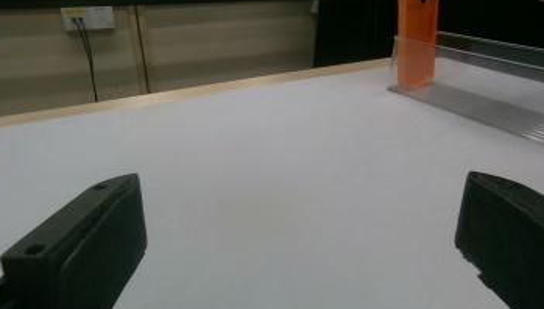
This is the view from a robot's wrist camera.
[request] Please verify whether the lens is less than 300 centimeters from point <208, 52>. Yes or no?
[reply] Yes.
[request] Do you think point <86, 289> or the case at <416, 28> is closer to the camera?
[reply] The nearer one is point <86, 289>.
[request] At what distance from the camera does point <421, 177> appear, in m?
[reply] The camera is 0.291 meters from point <421, 177>.
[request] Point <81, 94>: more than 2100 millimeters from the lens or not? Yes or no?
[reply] No.
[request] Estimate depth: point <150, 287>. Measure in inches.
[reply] Point <150, 287> sits about 7.1 inches away.
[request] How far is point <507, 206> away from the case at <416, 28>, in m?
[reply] approx 0.454 meters
